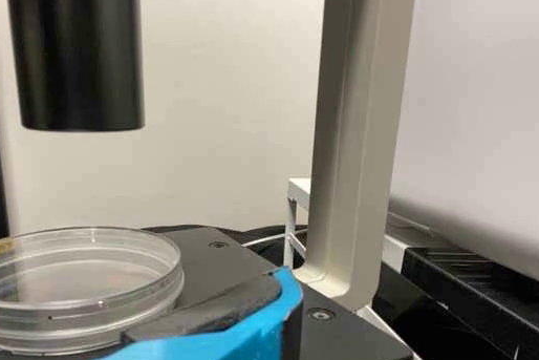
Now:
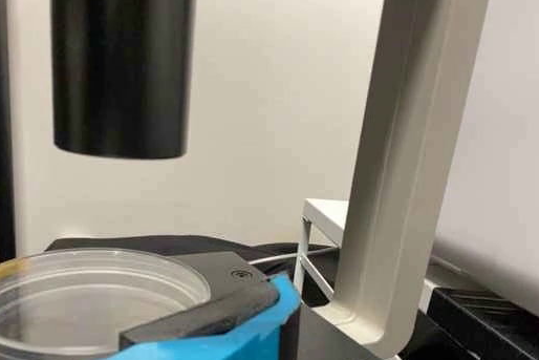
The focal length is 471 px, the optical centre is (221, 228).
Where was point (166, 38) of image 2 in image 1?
[113, 23]
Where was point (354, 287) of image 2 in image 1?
[321, 246]
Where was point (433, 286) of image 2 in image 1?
[405, 246]
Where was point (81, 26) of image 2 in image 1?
[36, 19]
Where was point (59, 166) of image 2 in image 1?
[47, 166]
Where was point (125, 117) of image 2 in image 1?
[82, 96]
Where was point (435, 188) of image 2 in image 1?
[385, 148]
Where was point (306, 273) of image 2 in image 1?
[294, 250]
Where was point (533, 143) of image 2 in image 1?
[484, 102]
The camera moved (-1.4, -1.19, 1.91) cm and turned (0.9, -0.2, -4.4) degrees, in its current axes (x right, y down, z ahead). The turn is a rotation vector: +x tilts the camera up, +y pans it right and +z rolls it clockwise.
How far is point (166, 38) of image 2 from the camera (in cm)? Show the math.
Match in image 1: (113, 23)
Lens distortion: small
Without the rotation = (113, 23) rotated by (-0.9, 0.2, 4.4) degrees = (131, 24)
Shift in x = 131 - 166 = -35 px
Pixels from centre = 131 - 221 = -90 px
Depth = (focal length · move right - pixels from centre · move ahead) / shift = (471 · (-1.4) - (-90) · 1.91) / (-35) = (-659.4 - (-171.9)) / (-35) = -487.5 / (-35) = 13.9 cm
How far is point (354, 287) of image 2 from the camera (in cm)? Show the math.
Match in image 1: (321, 246)
Lens distortion: small
Without the rotation = (321, 246) rotated by (-0.9, 0.2, 4.4) degrees = (321, 261)
Shift in x = 321 - 354 = -33 px
Pixels from centre = 321 - 221 = 100 px
Depth = (focal length · move right - pixels from centre · move ahead) / shift = (471 · (-1.4) - 100 · 1.91) / (-33) = (-659.4 - 191) / (-33) = -850.4 / (-33) = 25.8 cm
